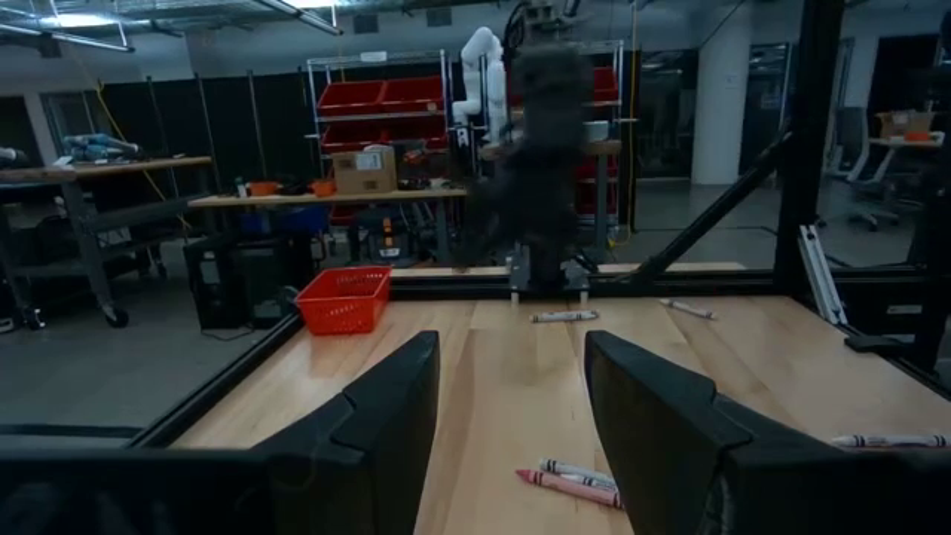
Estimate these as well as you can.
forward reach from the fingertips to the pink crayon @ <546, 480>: 19.6 cm.
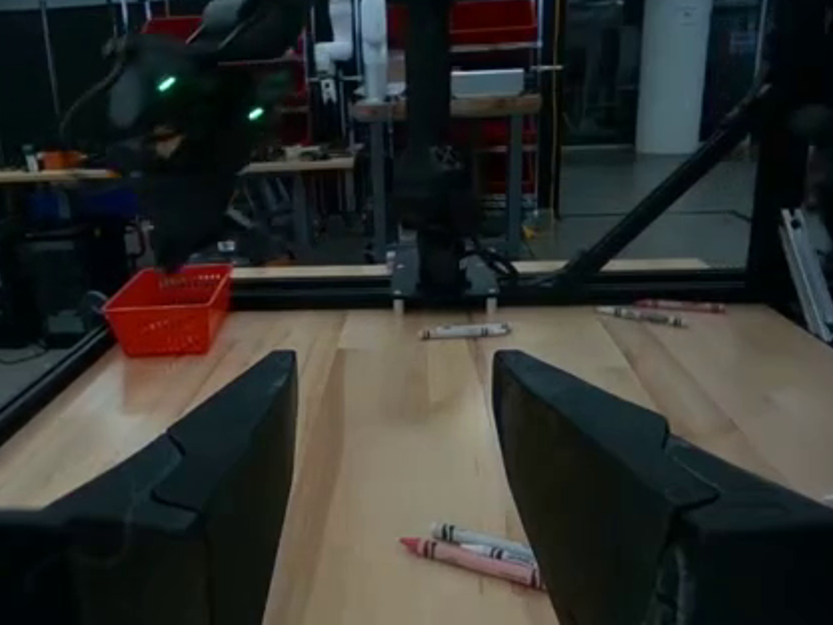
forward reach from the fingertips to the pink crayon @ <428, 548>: 20.1 cm.
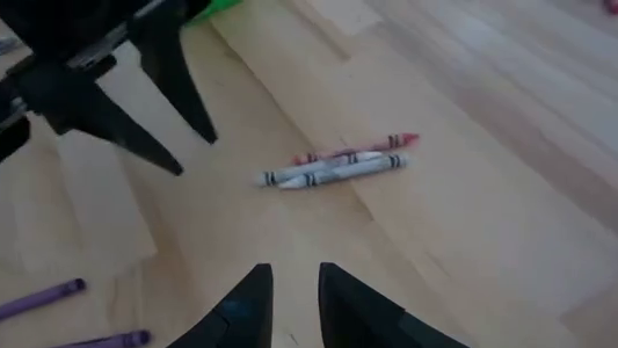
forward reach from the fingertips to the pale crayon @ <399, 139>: 18.3 cm.
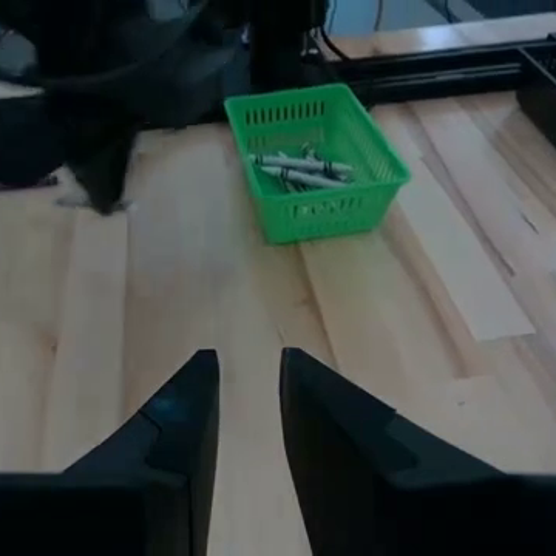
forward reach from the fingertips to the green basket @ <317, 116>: 39.6 cm.
